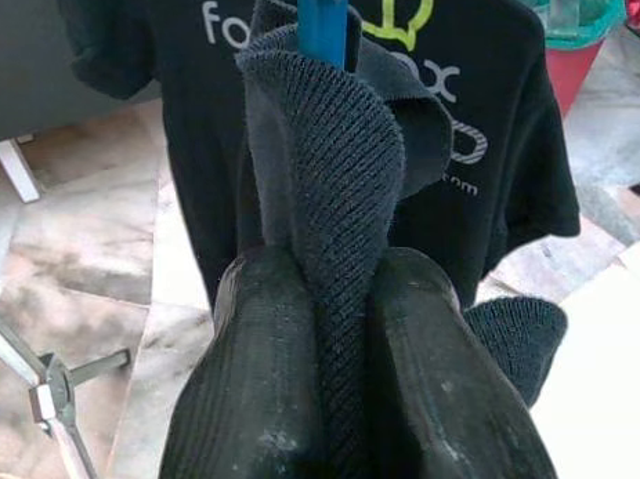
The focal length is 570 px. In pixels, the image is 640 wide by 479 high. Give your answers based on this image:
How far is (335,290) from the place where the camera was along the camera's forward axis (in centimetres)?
7.5

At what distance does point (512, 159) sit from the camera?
0.38 metres

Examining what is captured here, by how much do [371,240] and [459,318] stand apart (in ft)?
0.05

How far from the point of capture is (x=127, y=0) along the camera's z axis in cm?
43.6

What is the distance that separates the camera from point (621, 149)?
4.063 ft

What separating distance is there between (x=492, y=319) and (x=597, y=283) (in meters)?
1.02

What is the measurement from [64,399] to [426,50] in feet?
1.60

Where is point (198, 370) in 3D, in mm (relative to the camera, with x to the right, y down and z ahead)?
(-14, 15, 64)

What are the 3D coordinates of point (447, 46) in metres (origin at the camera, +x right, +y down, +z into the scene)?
(0.077, -0.118, 0.341)

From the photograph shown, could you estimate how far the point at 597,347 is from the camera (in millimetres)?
917

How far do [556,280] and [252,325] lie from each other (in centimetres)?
103.5

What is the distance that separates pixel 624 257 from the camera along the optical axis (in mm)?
1038

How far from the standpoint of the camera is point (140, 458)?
0.81 meters

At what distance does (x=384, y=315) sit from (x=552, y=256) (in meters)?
1.06

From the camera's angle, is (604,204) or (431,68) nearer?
(431,68)

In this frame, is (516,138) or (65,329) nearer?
(516,138)

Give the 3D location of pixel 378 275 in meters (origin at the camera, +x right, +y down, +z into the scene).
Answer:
(0.008, 0.005, 0.079)

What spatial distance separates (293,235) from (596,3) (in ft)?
4.36

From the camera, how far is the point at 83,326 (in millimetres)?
965

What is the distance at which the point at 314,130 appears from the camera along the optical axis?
0.08m

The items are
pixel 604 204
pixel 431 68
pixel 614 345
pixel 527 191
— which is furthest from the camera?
pixel 604 204

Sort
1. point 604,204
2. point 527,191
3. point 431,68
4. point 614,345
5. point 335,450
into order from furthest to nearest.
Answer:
point 604,204 > point 614,345 > point 527,191 > point 431,68 > point 335,450

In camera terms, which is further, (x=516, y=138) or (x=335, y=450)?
(x=516, y=138)
